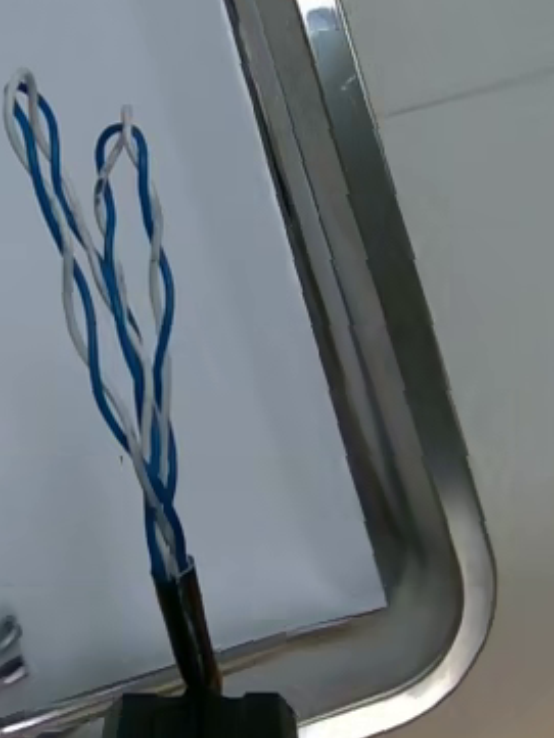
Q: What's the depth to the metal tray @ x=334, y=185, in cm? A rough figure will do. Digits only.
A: 21
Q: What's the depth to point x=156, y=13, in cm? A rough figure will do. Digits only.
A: 22
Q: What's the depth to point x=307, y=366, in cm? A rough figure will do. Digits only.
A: 24
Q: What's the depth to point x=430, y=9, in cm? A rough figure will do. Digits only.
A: 24
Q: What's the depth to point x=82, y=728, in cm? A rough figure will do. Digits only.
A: 24
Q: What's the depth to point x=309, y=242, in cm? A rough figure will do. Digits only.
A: 23
